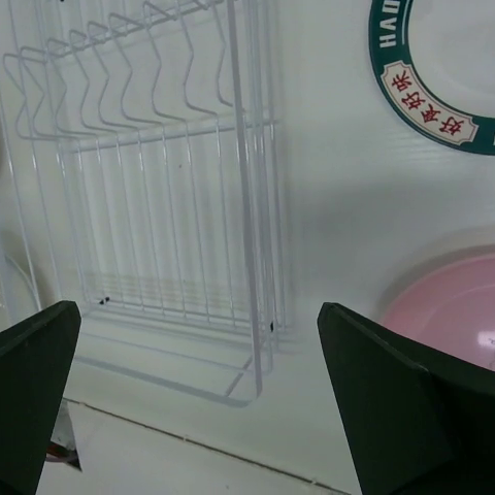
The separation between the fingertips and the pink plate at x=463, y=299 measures 244 mm.
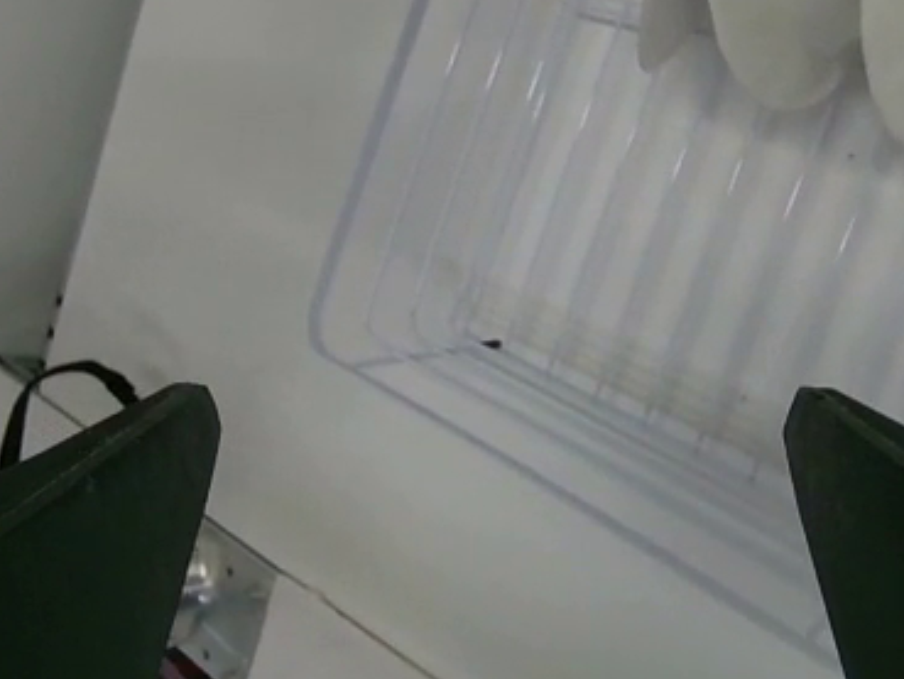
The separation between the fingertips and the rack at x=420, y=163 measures 449 mm.
